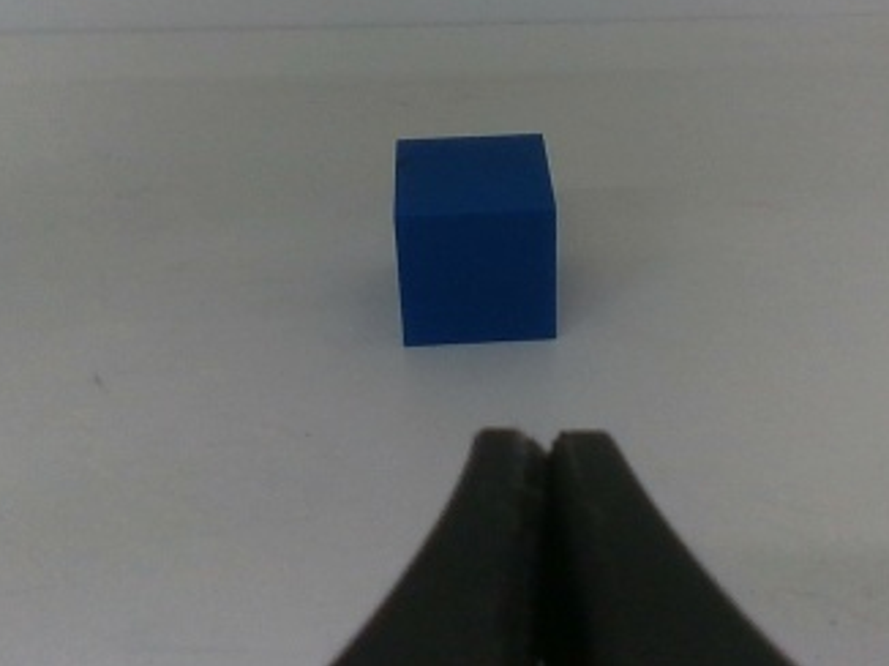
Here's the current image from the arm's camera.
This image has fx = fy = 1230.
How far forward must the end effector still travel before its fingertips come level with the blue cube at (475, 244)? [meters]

0.25

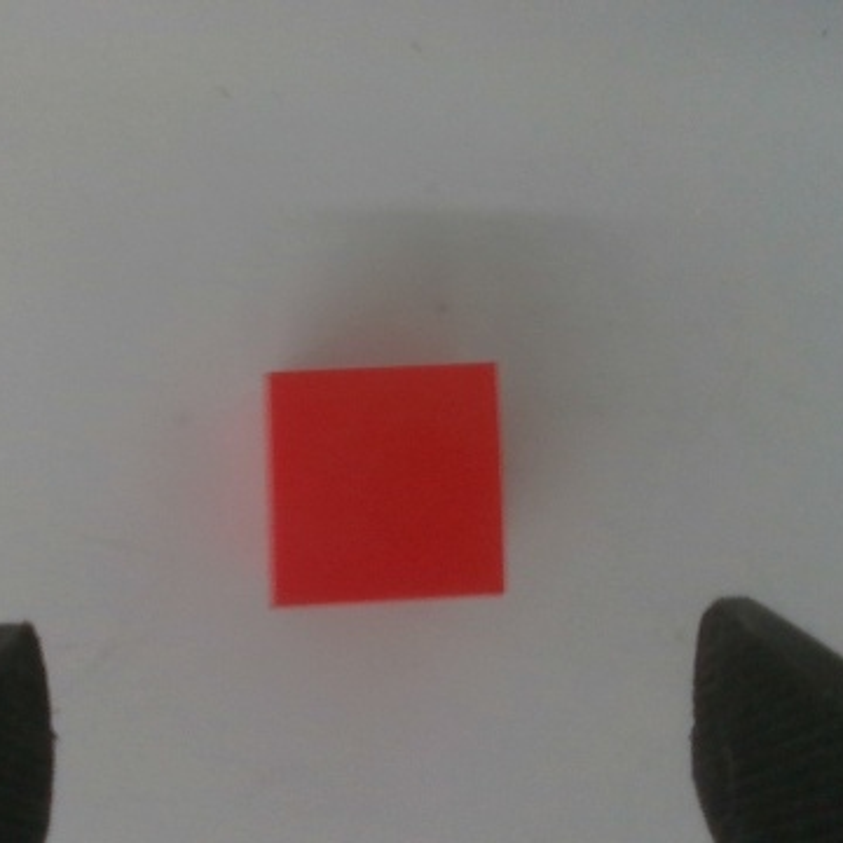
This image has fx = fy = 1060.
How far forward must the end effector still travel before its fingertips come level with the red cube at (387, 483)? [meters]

0.11

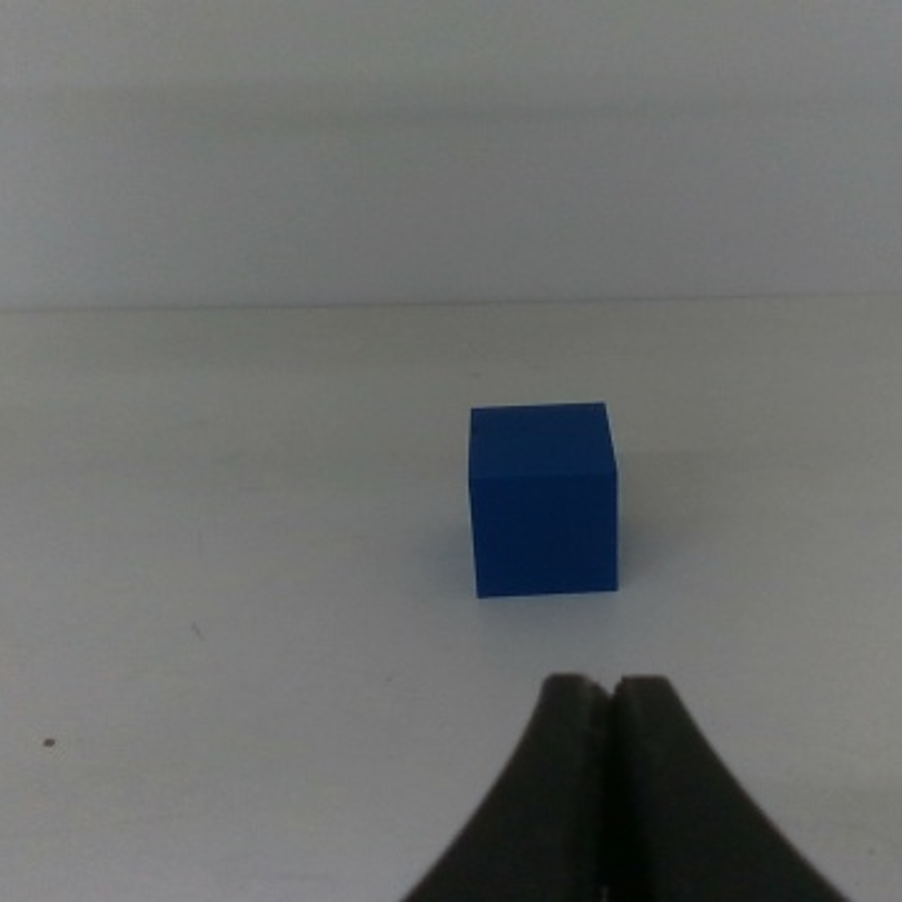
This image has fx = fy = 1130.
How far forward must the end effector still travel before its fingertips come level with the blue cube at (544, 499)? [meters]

0.25

